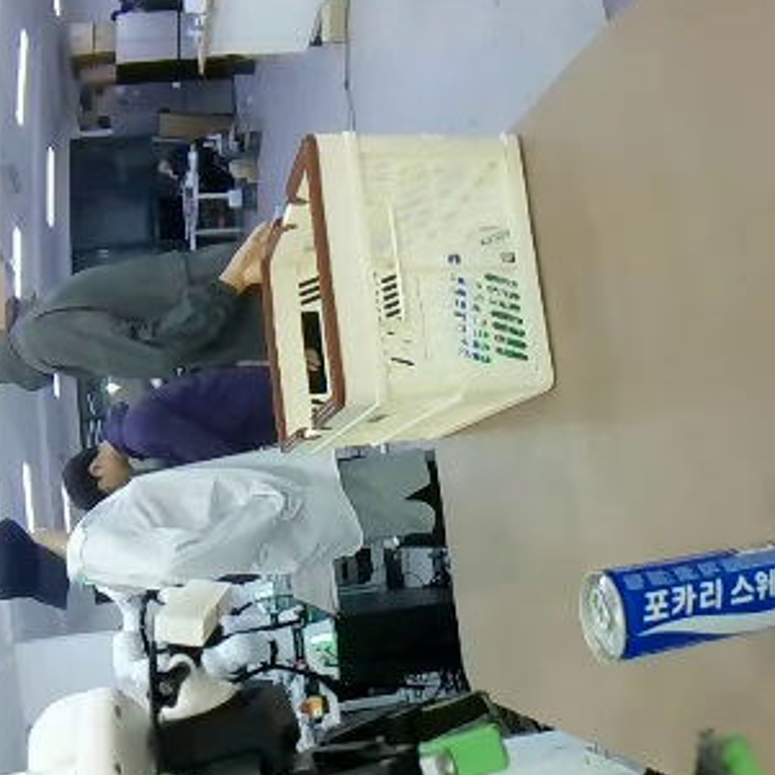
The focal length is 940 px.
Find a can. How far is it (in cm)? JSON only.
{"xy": [696, 601], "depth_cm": 50.2}
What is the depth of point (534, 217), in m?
0.83
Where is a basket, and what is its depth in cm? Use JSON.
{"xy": [405, 281], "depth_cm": 78.9}
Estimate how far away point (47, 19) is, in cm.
499.0
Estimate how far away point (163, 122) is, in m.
5.43
